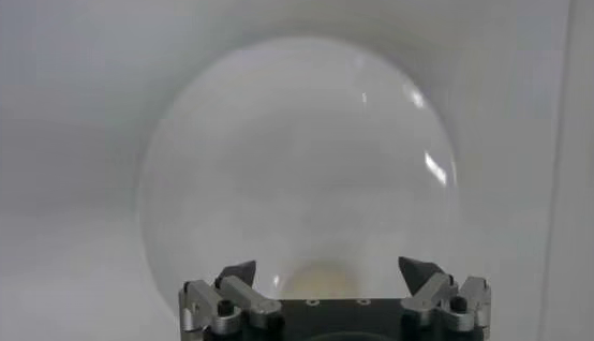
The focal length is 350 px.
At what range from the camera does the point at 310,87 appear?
34.0cm

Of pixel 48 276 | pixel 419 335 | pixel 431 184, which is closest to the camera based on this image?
pixel 419 335

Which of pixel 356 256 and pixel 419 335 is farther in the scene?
pixel 356 256

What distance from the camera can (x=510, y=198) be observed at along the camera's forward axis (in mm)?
402

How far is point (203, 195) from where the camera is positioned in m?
0.325

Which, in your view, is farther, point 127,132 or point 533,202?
point 533,202

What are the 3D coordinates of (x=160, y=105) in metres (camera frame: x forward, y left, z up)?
(0.320, 0.121, 0.057)

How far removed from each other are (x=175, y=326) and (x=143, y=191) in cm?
12.9

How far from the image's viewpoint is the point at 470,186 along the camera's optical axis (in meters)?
0.390

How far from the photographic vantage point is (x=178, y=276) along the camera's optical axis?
0.320m

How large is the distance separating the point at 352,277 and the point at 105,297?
0.756 feet

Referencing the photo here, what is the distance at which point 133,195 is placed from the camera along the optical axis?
1.038ft

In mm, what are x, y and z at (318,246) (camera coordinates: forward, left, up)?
(351, -22, -76)

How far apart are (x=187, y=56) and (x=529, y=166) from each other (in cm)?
39.6

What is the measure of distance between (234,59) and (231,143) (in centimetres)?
7.3

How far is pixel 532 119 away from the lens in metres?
0.407

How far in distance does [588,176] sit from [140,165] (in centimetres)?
51.1

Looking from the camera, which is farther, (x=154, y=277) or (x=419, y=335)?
(x=154, y=277)

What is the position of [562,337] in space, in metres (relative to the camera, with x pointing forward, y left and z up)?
(0.421, -0.338, -0.212)

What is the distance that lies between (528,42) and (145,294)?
49.0 centimetres

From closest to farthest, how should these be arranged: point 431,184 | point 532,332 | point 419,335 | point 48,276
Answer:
point 419,335 < point 48,276 < point 431,184 < point 532,332

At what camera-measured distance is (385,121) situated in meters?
0.359

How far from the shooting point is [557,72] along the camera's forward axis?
0.413 m
